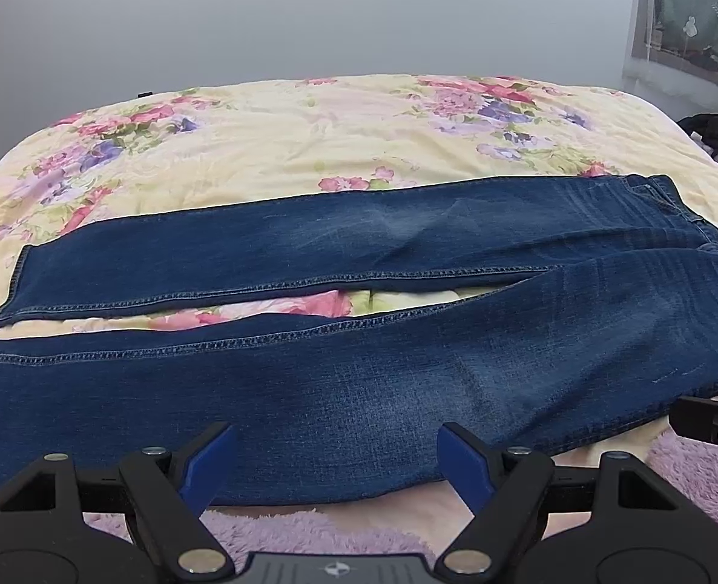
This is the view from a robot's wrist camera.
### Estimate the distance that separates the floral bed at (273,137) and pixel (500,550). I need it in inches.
29.5

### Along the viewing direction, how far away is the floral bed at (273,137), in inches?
28.5

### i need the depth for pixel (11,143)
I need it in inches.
81.7

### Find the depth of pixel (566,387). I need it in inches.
13.2

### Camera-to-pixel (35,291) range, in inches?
16.5

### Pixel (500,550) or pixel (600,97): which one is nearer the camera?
pixel (500,550)

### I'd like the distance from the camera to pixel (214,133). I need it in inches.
29.3

